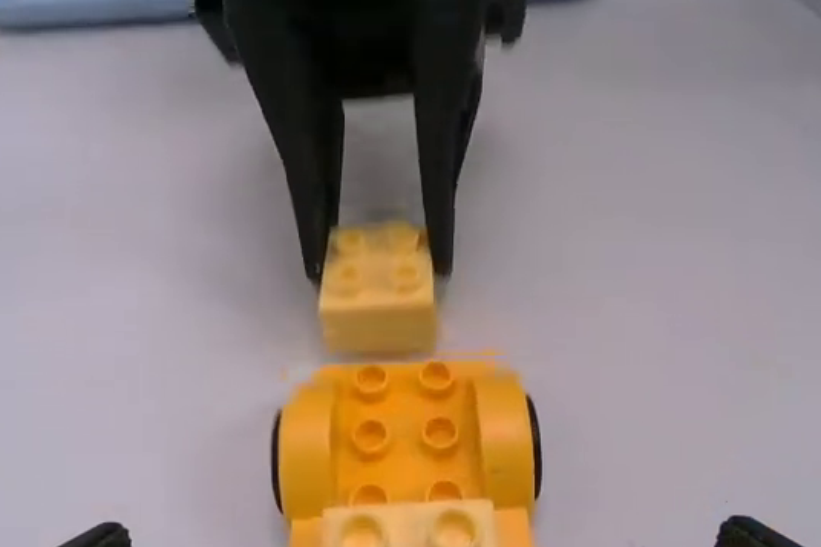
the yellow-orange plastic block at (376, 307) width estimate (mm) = 32
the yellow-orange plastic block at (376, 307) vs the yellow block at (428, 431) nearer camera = yellow block
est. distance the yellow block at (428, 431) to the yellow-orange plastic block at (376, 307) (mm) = 43
